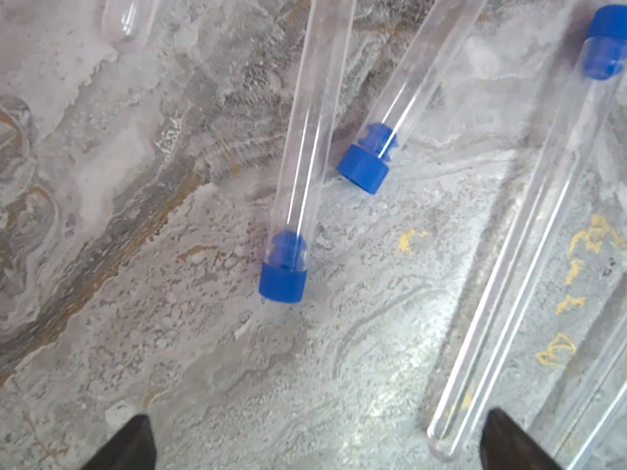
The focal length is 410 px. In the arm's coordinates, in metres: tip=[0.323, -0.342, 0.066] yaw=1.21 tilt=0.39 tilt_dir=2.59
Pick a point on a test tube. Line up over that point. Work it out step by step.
Test tube: pixel (297, 224)
Going straight down, the gripper lands at: (308, 334)
Gap right in the picture ~ -0.003 m
Gap up in the picture ~ 0.039 m
Picture right, in the arm's axes = (cos(yaw), sin(yaw)) = (cos(1.21), sin(1.21)) = (0.353, 0.936)
Picture up, in the arm's axes = (-sin(yaw), cos(yaw)) = (-0.936, 0.353)
Move = gap right * picture right + gap up * picture up = -0.003 * (0.353, 0.936) + 0.039 * (-0.936, 0.353) = (-0.038, 0.011) m
Target = tip + move = (0.323, -0.342) + (-0.038, 0.011) = (0.285, -0.331) m
Distance to move = sqrt((-0.038)**2 + 0.011**2) = 0.040 m
Lined up before the move (within 0.02 m)? 0.040 >= 0.02, so no
